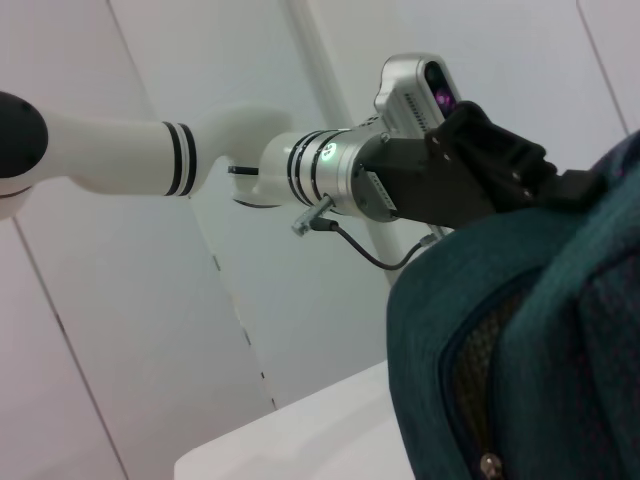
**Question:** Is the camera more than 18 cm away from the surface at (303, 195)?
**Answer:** yep

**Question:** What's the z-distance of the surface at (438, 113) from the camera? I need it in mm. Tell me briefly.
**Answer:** The surface at (438, 113) has a depth from the camera of 413 mm.

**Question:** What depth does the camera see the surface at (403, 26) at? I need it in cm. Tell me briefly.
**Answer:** The surface at (403, 26) appears at a camera distance of 90 cm.

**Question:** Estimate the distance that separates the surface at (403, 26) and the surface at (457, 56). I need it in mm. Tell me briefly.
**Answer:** The straight-line distance between the surface at (403, 26) and the surface at (457, 56) is 128 mm.

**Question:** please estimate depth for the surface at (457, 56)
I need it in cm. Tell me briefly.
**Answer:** The estimated depth of the surface at (457, 56) from the camera is 82 cm.

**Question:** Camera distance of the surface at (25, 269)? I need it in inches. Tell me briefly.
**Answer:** The surface at (25, 269) sits 51 in from the camera.

